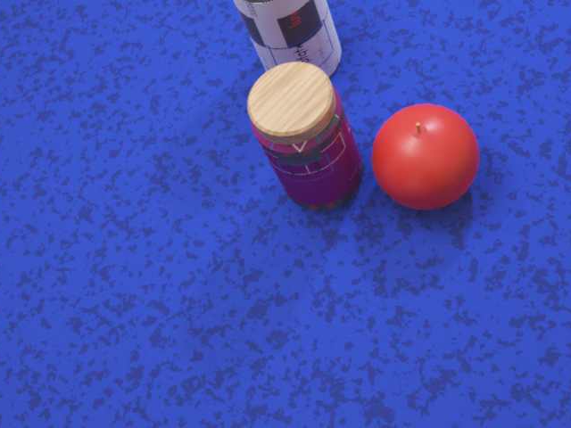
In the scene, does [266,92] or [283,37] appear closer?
[266,92]

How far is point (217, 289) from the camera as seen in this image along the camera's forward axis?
0.655 meters

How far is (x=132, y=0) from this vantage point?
81.2cm

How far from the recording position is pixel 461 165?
23.23 inches

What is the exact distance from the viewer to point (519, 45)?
0.684 m

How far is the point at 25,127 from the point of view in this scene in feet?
2.543

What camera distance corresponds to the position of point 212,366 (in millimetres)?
629

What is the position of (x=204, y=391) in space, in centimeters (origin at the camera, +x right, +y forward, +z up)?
(-5.9, 62.1, -12.9)

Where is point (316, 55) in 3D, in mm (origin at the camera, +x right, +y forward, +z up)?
(24, 680, 125)

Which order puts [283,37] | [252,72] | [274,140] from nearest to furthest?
[274,140] < [283,37] < [252,72]

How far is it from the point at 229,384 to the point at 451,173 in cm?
21.7

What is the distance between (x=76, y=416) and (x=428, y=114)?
1.115 feet

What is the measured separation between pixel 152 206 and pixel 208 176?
5.2 cm

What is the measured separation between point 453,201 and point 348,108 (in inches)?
5.23

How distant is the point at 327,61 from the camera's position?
69.6cm

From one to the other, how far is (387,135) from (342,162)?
3.8 centimetres

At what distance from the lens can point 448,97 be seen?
67.9cm

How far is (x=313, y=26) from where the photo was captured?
654 mm

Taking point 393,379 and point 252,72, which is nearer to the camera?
point 393,379

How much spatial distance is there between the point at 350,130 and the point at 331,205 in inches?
2.56

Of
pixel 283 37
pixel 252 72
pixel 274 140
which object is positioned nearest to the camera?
pixel 274 140

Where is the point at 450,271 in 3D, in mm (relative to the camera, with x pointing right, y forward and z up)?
(117, 616, -41)
